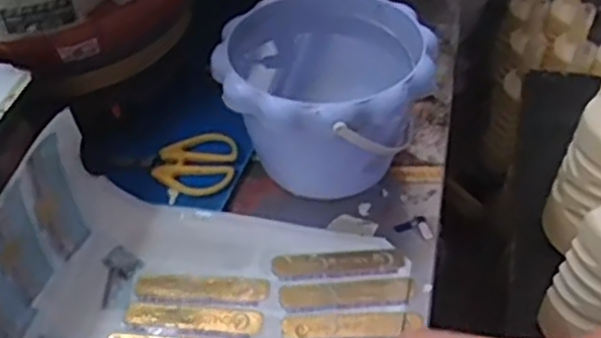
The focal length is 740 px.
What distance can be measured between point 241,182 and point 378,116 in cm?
14.7

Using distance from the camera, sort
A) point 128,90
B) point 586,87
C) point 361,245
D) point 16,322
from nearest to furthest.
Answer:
point 16,322, point 361,245, point 128,90, point 586,87

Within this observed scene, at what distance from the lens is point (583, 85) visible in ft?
3.468

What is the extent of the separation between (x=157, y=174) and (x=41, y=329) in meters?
0.151

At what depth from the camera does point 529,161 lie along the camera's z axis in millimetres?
1079

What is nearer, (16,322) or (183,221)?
(16,322)

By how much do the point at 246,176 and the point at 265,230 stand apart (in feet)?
0.193

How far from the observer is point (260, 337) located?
0.491 metres

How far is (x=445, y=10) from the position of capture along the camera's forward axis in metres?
0.767

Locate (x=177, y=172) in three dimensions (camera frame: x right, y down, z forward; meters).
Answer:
(-0.097, 0.002, 0.588)

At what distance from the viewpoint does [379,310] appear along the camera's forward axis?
49.9 centimetres

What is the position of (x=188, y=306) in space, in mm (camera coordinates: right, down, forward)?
(-77, 95, 512)

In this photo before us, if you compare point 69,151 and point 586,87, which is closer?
point 69,151

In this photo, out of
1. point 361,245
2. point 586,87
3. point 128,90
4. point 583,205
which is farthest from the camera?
point 586,87

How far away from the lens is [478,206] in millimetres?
1333

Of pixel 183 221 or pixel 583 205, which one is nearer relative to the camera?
pixel 183 221

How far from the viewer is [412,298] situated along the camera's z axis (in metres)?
0.508

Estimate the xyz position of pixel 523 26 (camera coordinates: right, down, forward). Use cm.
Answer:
(40.8, -26.0, 136.2)

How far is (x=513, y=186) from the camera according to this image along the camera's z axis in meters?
1.123

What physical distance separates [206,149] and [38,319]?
18.2cm

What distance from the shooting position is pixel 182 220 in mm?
563

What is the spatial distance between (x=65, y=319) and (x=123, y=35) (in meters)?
0.199

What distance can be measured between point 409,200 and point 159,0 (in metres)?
0.237
